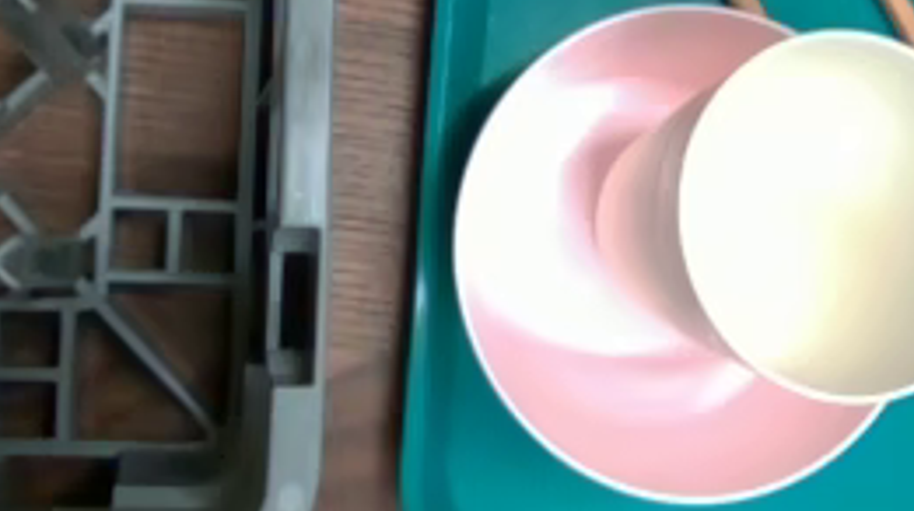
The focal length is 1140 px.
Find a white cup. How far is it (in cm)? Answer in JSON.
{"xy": [845, 211], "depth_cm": 24.6}
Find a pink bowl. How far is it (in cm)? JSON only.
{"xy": [572, 323], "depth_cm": 31.0}
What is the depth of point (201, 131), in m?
0.305
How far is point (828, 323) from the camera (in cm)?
24.0
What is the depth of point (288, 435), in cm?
20.6
